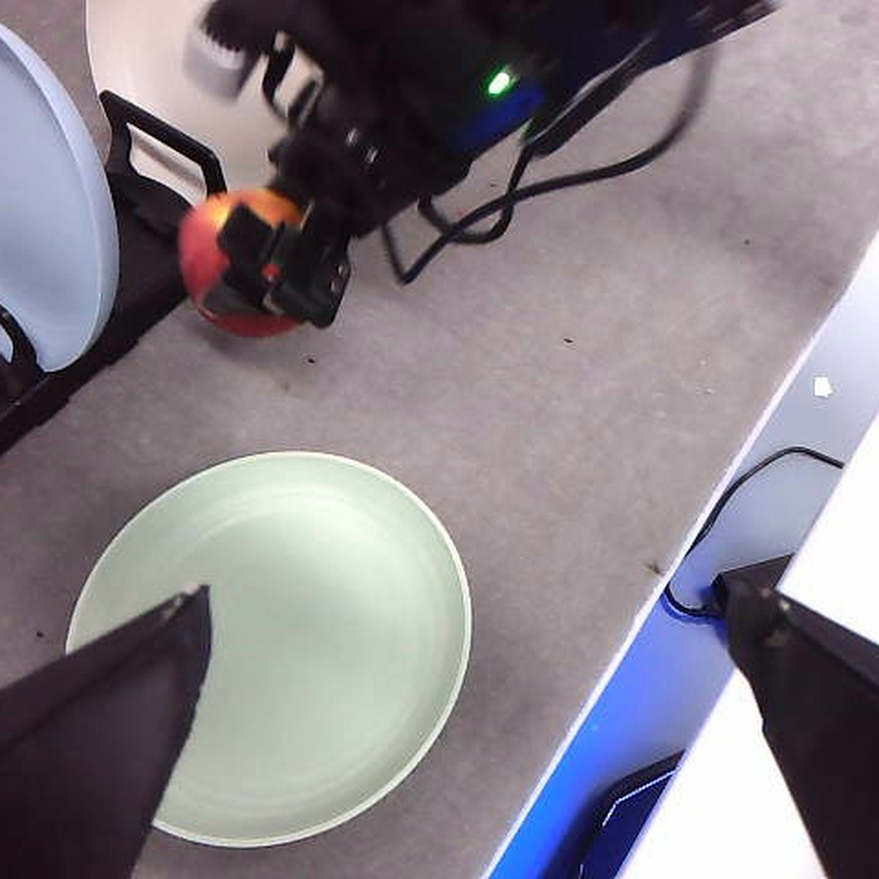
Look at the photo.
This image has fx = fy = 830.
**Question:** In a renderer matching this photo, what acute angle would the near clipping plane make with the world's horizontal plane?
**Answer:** 31°

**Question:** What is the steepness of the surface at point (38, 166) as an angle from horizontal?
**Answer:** 63°

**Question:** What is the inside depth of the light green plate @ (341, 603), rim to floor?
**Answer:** 0.023 m

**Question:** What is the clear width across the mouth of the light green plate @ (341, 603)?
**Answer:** 0.193 m

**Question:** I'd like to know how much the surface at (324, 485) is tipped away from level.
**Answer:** 32°

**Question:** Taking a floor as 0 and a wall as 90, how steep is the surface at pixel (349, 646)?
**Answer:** 2°

